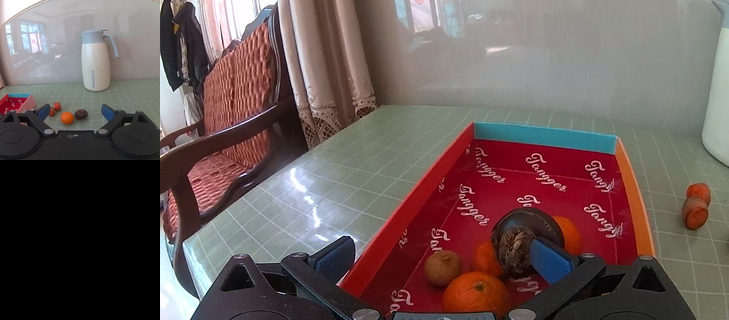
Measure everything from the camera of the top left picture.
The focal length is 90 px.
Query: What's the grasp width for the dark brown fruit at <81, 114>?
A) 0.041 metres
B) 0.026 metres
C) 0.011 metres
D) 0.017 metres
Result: A
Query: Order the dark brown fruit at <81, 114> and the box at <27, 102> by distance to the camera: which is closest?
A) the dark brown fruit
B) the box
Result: A
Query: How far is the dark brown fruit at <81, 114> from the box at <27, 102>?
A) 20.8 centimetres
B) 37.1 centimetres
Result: A
